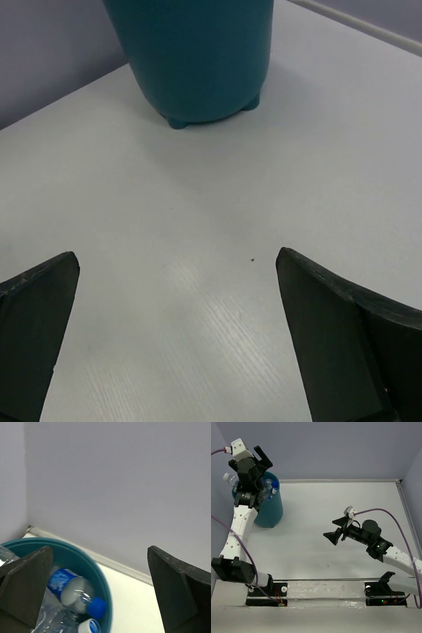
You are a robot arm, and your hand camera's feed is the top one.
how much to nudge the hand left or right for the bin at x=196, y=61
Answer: 0.016 m to the right
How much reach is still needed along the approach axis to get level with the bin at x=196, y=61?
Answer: about 0.330 m
